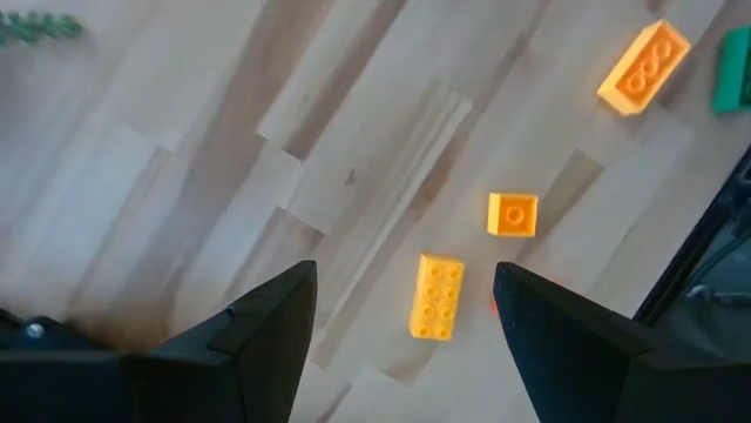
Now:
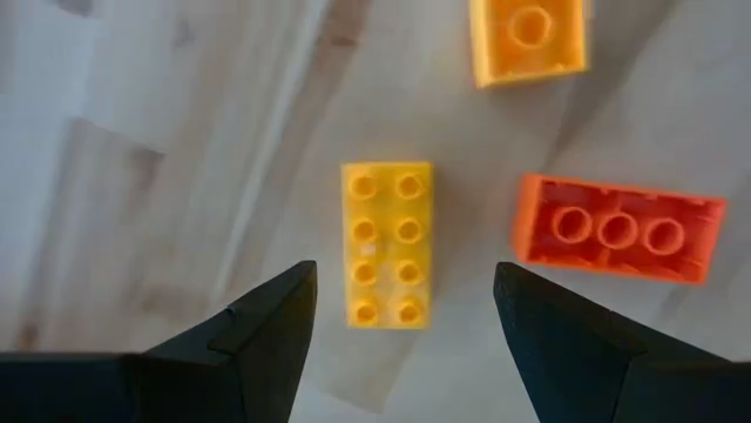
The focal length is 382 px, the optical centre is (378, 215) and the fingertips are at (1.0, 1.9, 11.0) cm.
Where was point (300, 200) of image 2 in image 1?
[392, 269]
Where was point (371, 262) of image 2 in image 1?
[431, 306]
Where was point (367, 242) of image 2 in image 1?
[431, 296]
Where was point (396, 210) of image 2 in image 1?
[447, 284]
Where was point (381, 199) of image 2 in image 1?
[441, 278]
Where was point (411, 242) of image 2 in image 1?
[450, 298]
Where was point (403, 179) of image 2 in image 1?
[452, 270]
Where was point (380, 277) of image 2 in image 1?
[434, 314]
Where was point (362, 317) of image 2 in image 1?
[421, 332]
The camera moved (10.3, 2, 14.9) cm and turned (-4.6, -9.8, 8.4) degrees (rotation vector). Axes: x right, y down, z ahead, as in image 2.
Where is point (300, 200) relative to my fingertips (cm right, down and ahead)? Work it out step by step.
Match in image 1: (392, 269)
Lens distortion: small
Corrected for the turn = (392, 269) rotated by (4.6, 9.8, -8.4) degrees = (464, 231)
Disparity in x = 464 - 300 = 164 px
Pixels from centre = 464 - 378 = 86 px
Depth = (focal length · move right - pixels from centre · move ahead) / disparity = (382 · 10.3 - 86 · 14.9) / 164 = (3934.6 - 1281.4) / 164 = 2653.2 / 164 = 16.2 cm
Right of the camera = (x - centre x) · depth / focal length = (300 - 378) · 16.2 / 382 = -3.3 cm
Down from the camera = (y - centre y) · depth / focal length = (200 - 215) · 16.2 / 382 = -0.6 cm
From the fingertips = (right, down, depth) - fingertips = (-3.3, -0.6, 16.2) - (1.0, 1.9, 11.0) = (-4.3, -2.5, 5.2) cm
Would closing now pinch that exact spot? no
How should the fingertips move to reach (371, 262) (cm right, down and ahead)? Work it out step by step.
Match in image 1: (431, 306)
Lens distortion: small
Corrected for the turn = (431, 306) rotated by (4.6, 9.8, -8.4) degrees = (509, 264)
Disparity in x = 509 - 371 = 138 px
Pixels from centre = 509 - 378 = 131 px
Depth = (focal length · move right - pixels from centre · move ahead) / disparity = (382 · 10.3 - 131 · 14.9) / 138 = (3934.6 - 1951.9) / 138 = 1982.7 / 138 = 14.4 cm
Right of the camera = (x - centre x) · depth / focal length = (371 - 378) · 14.4 / 382 = -0.3 cm
Down from the camera = (y - centre y) · depth / focal length = (262 - 215) · 14.4 / 382 = 1.8 cm
From the fingertips = (right, down, depth) - fingertips = (-0.3, 1.8, 14.4) - (1.0, 1.9, 11.0) = (-1.3, -0.1, 3.4) cm
Would closing now pinch that exact spot? no
